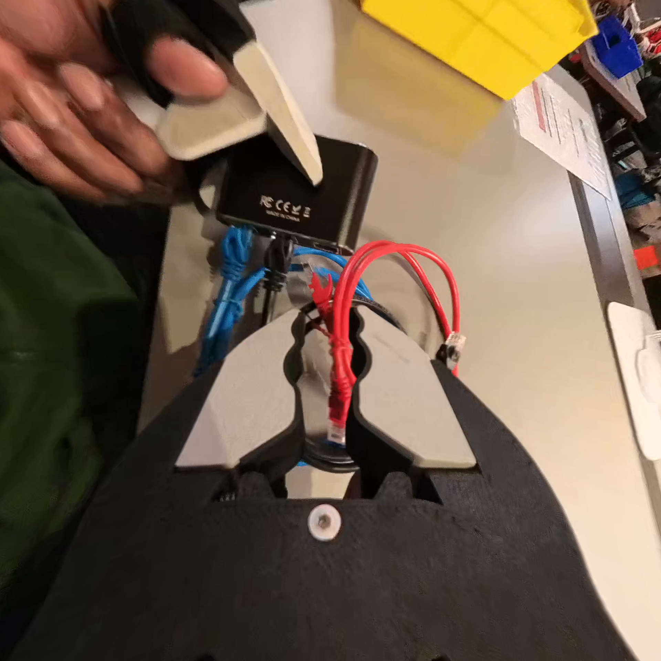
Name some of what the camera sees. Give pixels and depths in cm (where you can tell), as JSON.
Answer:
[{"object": "switch", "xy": [304, 193], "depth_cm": 13.8}, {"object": "tied red cord", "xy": [338, 361]}, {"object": "yellow bin", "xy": [483, 35], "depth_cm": 33.6}, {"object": "blue cord", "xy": [229, 282]}, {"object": "black cord", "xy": [277, 261]}, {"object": "paper sheet", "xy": [558, 132], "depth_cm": 49.2}]

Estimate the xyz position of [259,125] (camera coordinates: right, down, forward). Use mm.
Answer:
(-31, -90, 121)

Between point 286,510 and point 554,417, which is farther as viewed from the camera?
point 554,417

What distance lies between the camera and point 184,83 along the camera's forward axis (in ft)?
0.37

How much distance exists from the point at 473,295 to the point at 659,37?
4.58 metres

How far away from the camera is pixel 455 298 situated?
0.839 feet

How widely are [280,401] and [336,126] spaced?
27.6 cm

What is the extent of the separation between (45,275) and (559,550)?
1.012ft

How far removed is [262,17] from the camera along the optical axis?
247 millimetres

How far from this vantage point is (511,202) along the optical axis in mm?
369

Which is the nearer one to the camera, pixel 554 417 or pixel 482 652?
pixel 482 652

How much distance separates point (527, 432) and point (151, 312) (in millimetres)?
383

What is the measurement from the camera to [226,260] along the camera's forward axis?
0.489ft

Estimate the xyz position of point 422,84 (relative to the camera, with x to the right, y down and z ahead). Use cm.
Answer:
(11.3, -29.9, 33.8)

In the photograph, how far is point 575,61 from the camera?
1860 mm

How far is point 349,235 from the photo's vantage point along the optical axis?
0.14 metres

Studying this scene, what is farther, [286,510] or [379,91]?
[379,91]

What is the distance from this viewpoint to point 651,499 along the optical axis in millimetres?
359
